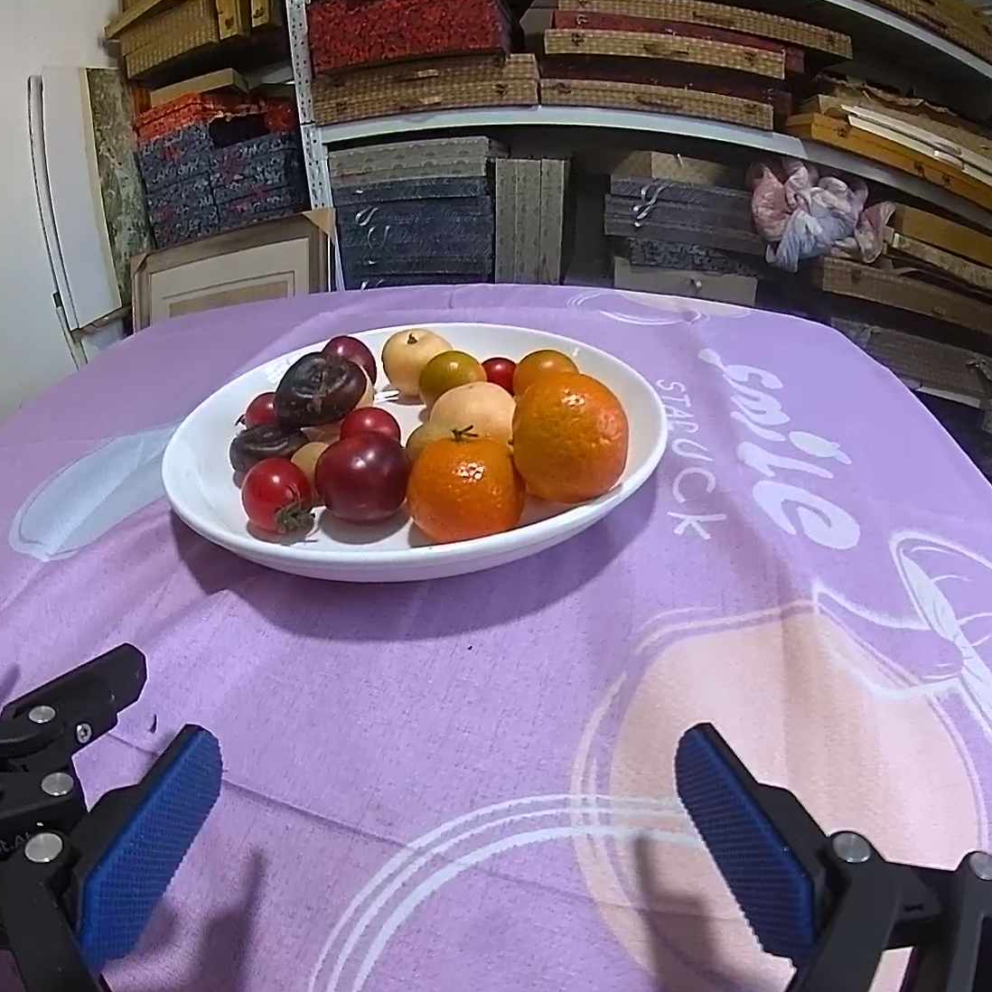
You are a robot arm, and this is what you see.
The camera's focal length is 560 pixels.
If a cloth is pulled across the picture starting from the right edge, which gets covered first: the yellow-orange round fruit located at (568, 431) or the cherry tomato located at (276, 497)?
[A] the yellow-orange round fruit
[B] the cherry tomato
A
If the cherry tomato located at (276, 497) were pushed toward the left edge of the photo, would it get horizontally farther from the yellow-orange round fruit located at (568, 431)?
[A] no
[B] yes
B
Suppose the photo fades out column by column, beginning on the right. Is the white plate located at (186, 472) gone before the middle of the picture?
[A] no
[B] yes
A
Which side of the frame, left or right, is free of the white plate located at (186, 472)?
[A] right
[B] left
A
